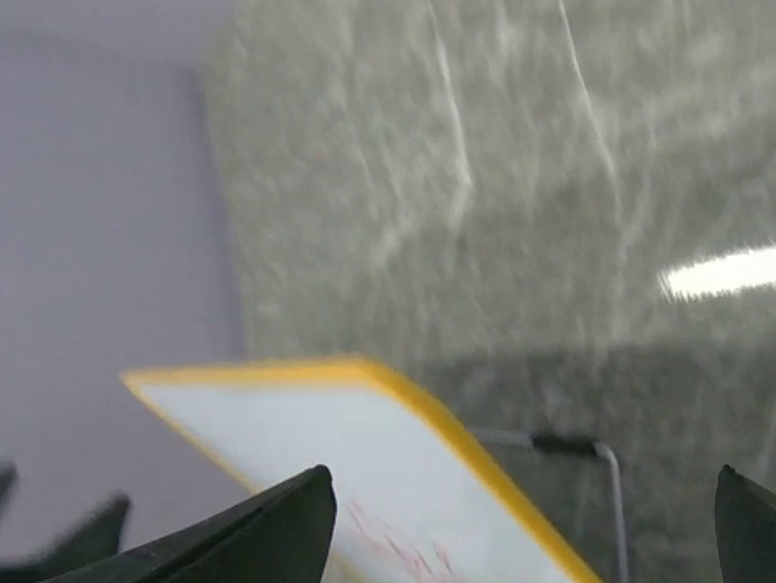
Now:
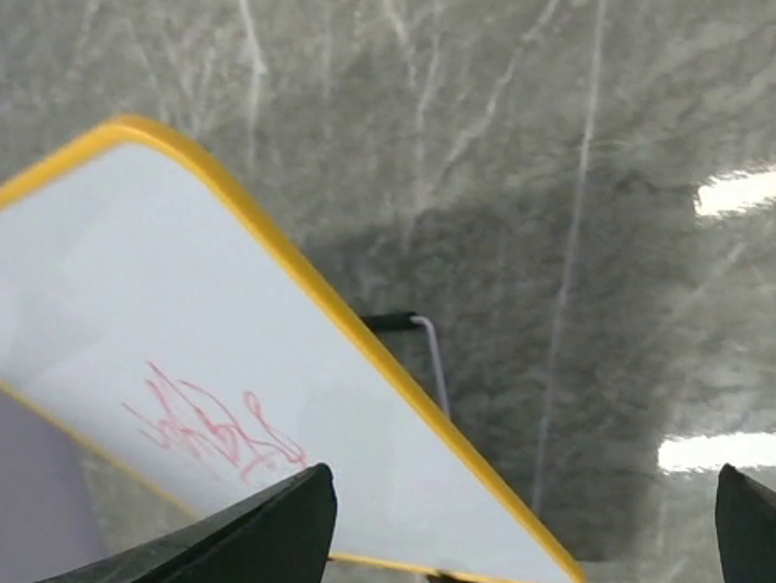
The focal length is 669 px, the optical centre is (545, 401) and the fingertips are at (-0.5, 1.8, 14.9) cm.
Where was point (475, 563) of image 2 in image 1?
out of view
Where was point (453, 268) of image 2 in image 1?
[644, 406]
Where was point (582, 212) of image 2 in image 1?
out of view
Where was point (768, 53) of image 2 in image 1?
out of view
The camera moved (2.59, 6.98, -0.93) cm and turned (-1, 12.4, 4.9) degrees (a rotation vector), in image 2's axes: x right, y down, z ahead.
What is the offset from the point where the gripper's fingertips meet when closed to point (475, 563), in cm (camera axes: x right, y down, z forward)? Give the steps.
Match in image 1: out of view, so can't triangulate
Depth ≈ 35.9 cm
Right of the camera = (x - centre x) · depth / focal length = (475 - 545) · 35.9 / 669 = -3.8 cm
Down from the camera = (y - centre y) · depth / focal length = (563 - 401) · 35.9 / 669 = 8.7 cm
From the fingertips = (right, down, depth) - fingertips = (-3.8, 8.7, 35.9) - (-0.5, 1.8, 14.9) = (-3.3, 6.9, 21.0) cm
Is that point where the fingertips would close? no
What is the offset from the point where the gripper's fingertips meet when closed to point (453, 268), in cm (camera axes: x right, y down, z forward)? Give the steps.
Match in image 1: (644, 406)
Lens distortion: small
Without the rotation = (644, 406) rotated by (1, -12.4, -4.9) degrees = (498, 392)
Shift in y = 392 - 268 = 124 px
Pixels from centre = 392 - 401 = -9 px
Depth = (focal length · move down - pixels from centre · move ahead) / shift = (669 · 6.98 - (-9) · (-0.93)) / 124 = (4669.62 - 8.37) / 124 = 4661.25 / 124 = 37.6 cm
Right of the camera = (x - centre x) · depth / focal length = (453 - 545) · 37.6 / 669 = -5.2 cm
Down from the camera = (y - centre y) · depth / focal length = (268 - 401) · 37.6 / 669 = -7.5 cm
From the fingertips = (right, down, depth) - fingertips = (-5.2, -7.5, 37.6) - (-0.5, 1.8, 14.9) = (-4.7, -9.3, 22.7) cm
Is that point where the fingertips would close? no
